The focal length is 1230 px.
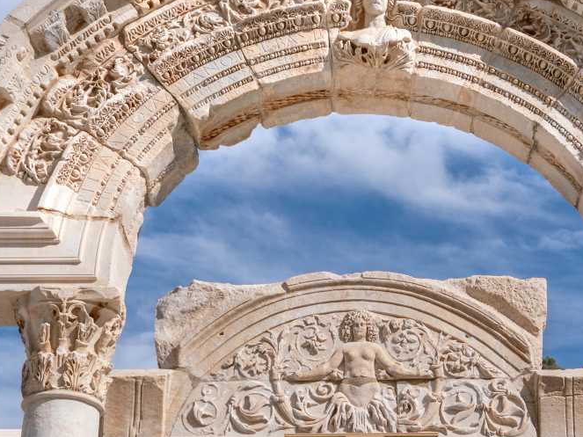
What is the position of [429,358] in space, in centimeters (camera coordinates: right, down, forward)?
(114, 115, 1005)

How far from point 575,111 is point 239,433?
12.7ft

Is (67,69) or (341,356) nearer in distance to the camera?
(67,69)

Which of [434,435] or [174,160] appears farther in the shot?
[434,435]

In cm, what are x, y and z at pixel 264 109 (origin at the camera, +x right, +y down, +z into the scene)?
(-18, -73, 826)

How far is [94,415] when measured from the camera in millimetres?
7004

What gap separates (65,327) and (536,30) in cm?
368

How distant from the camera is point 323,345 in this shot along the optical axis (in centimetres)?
1015

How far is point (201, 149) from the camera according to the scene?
325 inches

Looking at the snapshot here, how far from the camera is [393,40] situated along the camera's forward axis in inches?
316

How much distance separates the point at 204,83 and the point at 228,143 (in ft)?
1.61

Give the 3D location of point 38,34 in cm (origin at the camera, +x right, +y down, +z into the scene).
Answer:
(-157, -115, 776)

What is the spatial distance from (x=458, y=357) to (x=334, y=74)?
305 centimetres

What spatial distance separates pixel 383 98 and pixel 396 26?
1.59 feet

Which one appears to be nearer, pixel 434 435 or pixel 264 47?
pixel 264 47

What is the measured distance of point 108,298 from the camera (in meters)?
7.22

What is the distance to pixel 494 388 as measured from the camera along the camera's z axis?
9945mm

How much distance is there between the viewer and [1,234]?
24.1 feet

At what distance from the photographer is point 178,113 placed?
26.1 feet

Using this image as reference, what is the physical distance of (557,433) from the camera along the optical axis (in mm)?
9706

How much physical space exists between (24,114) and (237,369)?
3.28 metres
